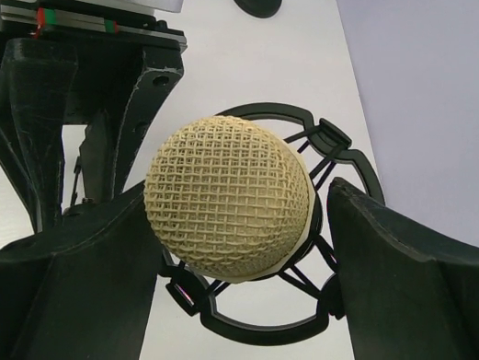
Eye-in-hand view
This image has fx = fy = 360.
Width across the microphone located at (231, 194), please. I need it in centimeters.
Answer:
5.0 cm
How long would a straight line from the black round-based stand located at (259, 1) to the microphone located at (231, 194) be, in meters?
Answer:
0.615 m
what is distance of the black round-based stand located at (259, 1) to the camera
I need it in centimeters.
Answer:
65.3 cm
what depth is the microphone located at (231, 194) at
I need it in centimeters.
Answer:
9.8 cm
